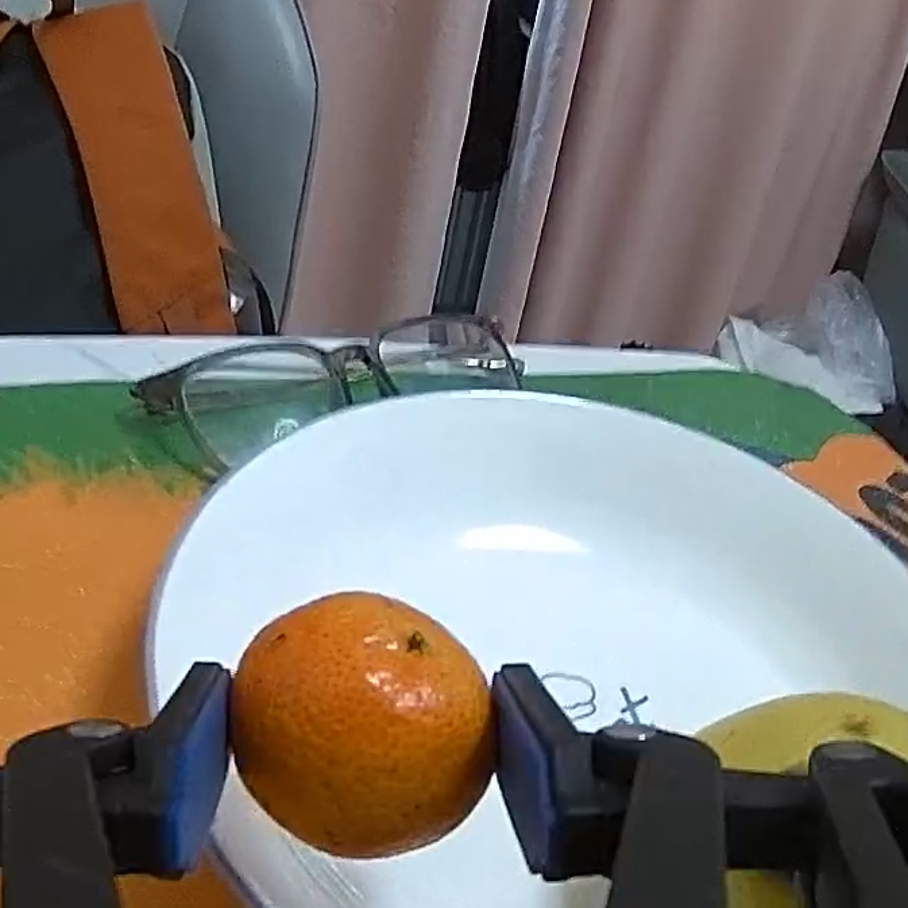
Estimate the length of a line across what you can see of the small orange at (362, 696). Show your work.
Physical size: about 3.7 cm
Opposite edges: (362, 592), (362, 857)
Apparent size = 857 - 592 = 265 px
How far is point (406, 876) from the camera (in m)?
0.192
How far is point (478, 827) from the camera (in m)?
0.210
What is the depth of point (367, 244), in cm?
156.4
